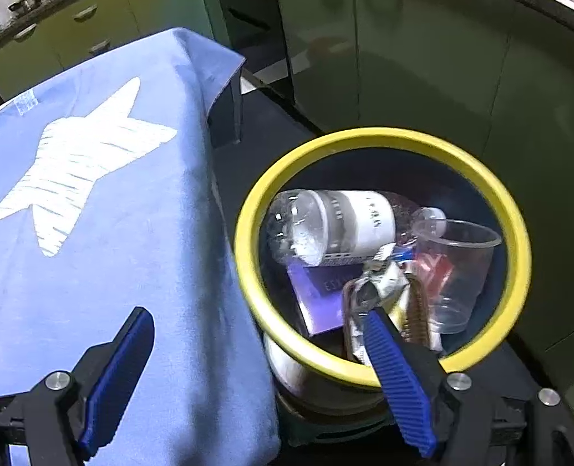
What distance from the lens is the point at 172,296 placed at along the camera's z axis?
18.6 cm

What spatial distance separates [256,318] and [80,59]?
187.9 centimetres

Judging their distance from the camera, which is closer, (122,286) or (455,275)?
(122,286)

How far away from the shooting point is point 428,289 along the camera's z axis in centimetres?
30.9

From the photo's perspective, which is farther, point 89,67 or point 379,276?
point 89,67

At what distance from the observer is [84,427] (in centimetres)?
5.6

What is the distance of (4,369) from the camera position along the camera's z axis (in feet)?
0.530

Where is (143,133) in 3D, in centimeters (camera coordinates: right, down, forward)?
(-13.0, -9.2, 28.3)

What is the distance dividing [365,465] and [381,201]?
693mm

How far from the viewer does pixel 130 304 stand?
7.29 inches

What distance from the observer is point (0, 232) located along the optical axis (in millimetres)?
241

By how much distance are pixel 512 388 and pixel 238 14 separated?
1.728m

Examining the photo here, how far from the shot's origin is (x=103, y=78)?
36.4 centimetres

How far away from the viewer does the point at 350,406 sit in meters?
0.412

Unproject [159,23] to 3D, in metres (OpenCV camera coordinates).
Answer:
(-0.666, -1.144, 1.507)

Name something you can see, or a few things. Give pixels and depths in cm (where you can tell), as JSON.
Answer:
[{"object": "tablecloth", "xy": [123, 251], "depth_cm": 20.8}, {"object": "plastic cup", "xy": [456, 268], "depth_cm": 30.3}, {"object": "yellow-rimmed trash bin", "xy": [522, 251], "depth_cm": 21.7}, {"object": "clear bottle", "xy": [334, 224]}, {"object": "crumpled wrapper", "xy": [378, 285], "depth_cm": 21.8}]

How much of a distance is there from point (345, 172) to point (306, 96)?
3.243 feet

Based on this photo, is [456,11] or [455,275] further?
[456,11]
